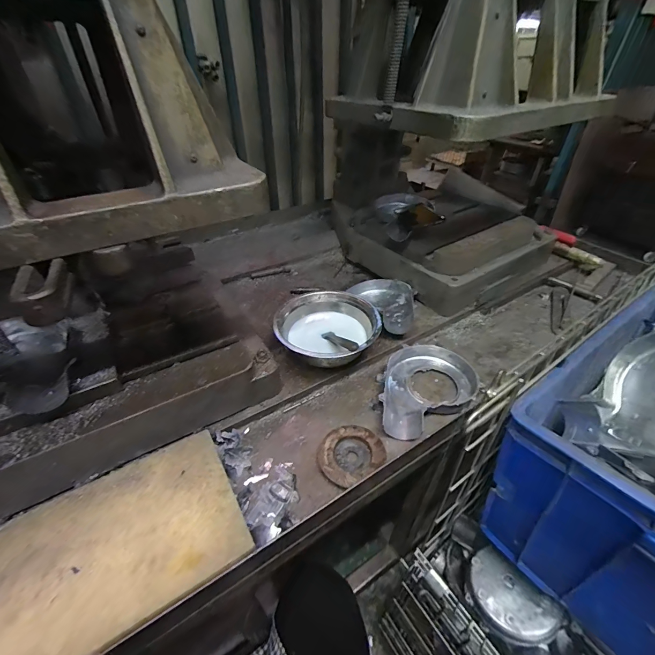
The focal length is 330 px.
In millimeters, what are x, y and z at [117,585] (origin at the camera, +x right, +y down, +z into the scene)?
(-211, 259, 335)

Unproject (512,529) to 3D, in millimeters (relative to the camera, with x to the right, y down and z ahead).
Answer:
(279, 305, 503)

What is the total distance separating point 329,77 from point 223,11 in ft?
1.439

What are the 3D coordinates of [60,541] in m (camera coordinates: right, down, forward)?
(-0.296, 0.237, 0.370)

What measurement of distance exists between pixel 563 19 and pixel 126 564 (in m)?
0.992

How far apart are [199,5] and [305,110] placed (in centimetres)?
44.2

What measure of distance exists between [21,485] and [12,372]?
141 millimetres

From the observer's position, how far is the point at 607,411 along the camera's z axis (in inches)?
17.05

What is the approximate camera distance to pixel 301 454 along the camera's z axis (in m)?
0.492

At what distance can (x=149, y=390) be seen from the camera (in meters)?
0.454

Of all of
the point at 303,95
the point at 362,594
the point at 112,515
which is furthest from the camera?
the point at 303,95

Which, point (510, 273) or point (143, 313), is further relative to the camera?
point (510, 273)

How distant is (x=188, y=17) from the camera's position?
1.014m

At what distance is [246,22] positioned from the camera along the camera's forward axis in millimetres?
1119

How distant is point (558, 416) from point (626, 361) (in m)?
0.113

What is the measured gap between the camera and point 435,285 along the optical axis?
2.282 feet

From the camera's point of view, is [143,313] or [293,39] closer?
[143,313]

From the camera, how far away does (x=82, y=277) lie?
38.9 centimetres

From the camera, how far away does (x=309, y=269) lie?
91.8 cm

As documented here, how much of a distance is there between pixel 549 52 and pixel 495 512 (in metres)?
0.753

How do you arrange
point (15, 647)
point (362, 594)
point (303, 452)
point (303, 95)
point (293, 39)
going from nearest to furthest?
point (15, 647) → point (303, 452) → point (362, 594) → point (293, 39) → point (303, 95)

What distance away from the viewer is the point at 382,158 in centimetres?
93.3

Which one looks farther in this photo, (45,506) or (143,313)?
(143,313)
